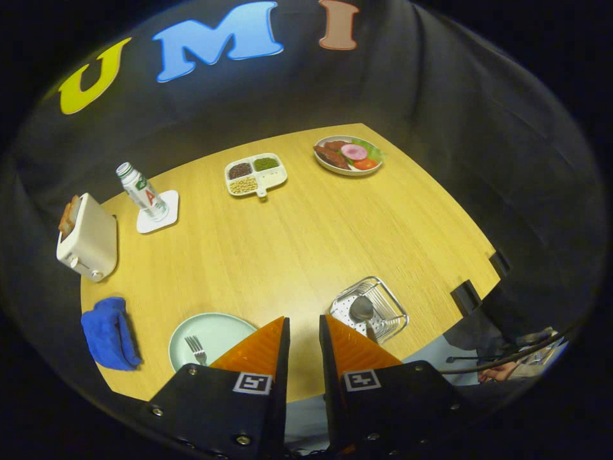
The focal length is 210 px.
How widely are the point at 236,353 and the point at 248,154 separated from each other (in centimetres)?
67.2

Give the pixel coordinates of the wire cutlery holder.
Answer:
[385, 300]

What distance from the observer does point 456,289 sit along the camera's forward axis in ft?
1.07

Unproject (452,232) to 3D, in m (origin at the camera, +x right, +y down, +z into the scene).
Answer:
(0.364, 0.002, 0.432)

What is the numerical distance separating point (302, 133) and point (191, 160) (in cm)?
42.8

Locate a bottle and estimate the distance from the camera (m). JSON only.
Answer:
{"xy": [143, 193], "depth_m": 0.365}

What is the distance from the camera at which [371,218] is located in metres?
0.45

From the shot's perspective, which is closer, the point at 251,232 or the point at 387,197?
the point at 251,232

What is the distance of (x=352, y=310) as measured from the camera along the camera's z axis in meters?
0.29

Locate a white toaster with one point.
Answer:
(89, 239)

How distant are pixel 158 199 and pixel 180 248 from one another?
0.16 metres

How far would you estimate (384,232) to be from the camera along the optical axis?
0.43 meters

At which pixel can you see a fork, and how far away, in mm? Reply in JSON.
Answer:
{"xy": [196, 349], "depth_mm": 261}

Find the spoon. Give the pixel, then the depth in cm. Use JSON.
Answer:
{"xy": [362, 309], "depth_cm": 29.3}

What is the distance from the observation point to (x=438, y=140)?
26.69 inches

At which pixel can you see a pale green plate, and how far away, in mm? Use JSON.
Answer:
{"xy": [222, 329], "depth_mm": 288}

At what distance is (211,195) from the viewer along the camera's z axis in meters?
0.50

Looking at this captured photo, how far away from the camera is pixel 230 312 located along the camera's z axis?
0.32 m

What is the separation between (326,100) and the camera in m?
0.64

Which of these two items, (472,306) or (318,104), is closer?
(472,306)

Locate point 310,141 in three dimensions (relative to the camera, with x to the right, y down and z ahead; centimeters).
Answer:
(1.6, -36.4, 68.9)

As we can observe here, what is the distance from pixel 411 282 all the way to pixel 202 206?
0.51m

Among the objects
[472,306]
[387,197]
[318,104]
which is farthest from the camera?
[318,104]
